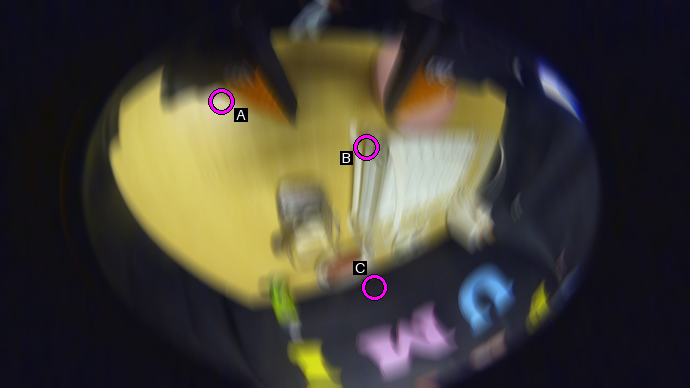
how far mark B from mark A 9.1 in
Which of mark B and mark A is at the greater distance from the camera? Mark B
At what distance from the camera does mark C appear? 24.1 in
